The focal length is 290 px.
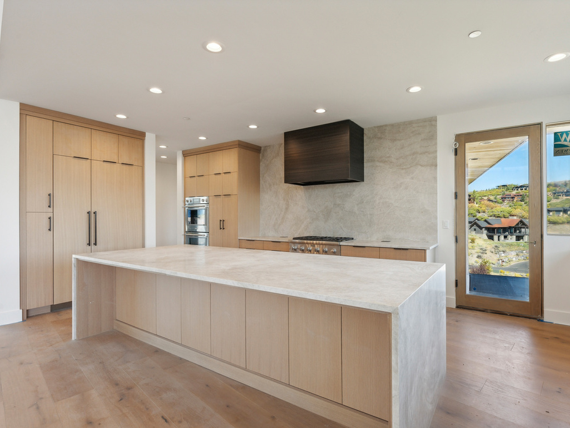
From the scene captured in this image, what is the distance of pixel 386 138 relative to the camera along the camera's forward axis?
4089mm

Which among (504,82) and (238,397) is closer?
(238,397)

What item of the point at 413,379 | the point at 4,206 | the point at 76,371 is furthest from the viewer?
the point at 4,206

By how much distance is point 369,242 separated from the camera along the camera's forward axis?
3.89m

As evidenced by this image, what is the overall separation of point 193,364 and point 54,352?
1.28m

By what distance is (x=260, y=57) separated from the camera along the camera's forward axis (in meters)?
2.33

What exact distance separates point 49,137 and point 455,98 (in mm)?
4820

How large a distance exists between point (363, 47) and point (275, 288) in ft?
6.34

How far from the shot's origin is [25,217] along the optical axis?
347 centimetres

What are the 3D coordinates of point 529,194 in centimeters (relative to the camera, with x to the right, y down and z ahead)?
(280, -23, 317)

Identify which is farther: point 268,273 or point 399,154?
point 399,154

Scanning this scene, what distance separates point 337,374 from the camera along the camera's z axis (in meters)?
1.56

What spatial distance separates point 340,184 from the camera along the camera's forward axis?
454cm

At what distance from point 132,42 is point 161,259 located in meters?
1.61

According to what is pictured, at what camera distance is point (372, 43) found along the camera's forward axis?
6.90 feet

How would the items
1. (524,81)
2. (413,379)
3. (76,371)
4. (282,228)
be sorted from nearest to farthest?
(413,379), (76,371), (524,81), (282,228)

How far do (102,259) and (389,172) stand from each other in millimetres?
3546

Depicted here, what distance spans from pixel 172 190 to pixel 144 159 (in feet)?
10.7

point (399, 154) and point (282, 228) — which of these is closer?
point (399, 154)

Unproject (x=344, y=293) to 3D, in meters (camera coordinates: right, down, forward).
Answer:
(0.24, 0.31, 1.13)

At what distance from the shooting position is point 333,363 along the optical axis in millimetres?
1576

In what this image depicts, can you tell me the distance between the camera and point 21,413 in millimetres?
1736

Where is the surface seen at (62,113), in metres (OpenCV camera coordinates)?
(-2.78, -1.26, 3.73)
